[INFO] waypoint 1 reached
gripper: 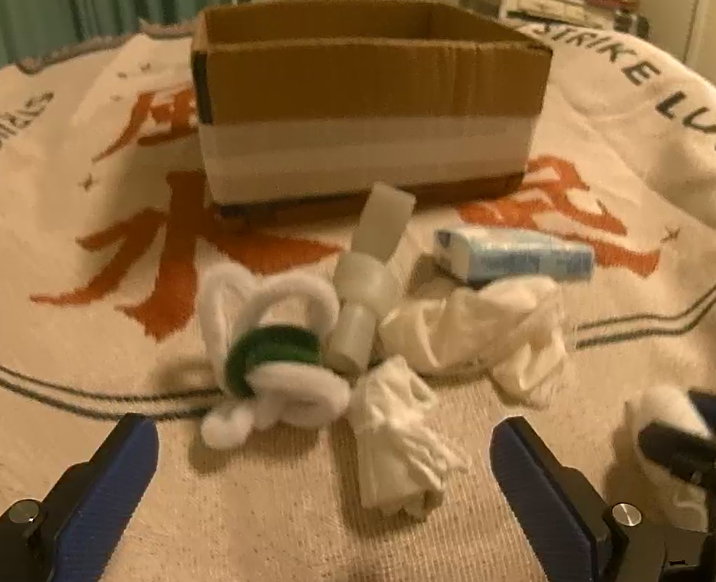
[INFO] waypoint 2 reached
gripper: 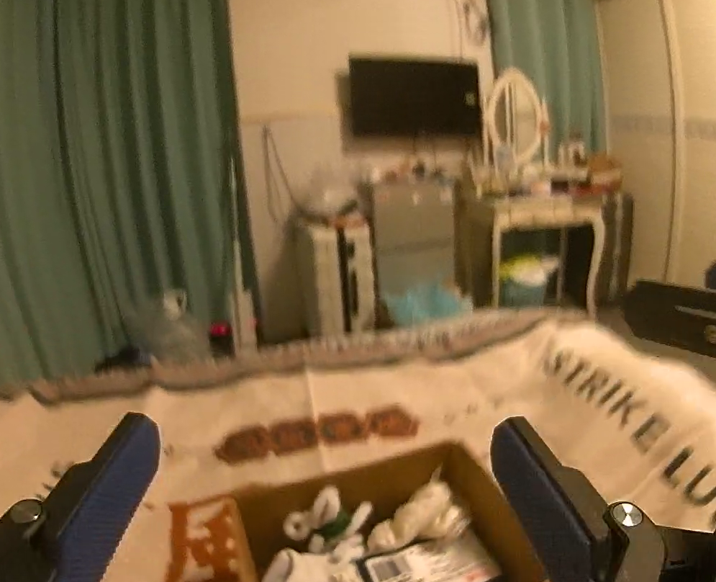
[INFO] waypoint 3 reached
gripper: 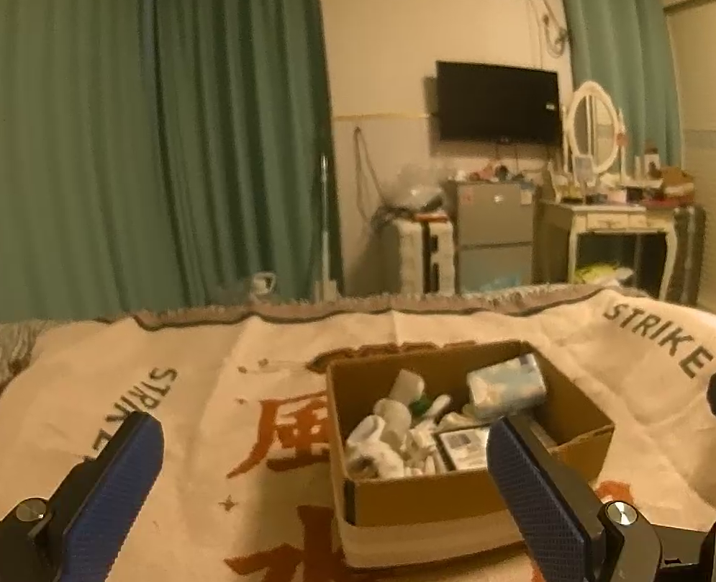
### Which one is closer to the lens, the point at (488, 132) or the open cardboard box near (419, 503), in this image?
The nearer one is the open cardboard box near (419, 503).

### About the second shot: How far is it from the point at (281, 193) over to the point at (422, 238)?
Best guess: 72.3 centimetres.

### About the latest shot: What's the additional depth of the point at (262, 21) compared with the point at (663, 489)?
Roughly 170.1 centimetres farther from the camera.

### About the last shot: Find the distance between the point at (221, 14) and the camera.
199.6 centimetres, roughly.

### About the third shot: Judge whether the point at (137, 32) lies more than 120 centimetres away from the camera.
Yes

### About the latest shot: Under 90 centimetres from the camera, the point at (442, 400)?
Yes

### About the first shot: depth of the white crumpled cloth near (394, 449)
Approximately 14.3 centimetres.

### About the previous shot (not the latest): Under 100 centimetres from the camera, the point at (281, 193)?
No

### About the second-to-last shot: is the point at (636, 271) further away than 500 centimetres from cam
No

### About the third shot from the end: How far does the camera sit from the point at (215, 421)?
16.0 centimetres, roughly.

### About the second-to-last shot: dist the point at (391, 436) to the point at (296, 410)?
Around 13.6 centimetres, point to point.

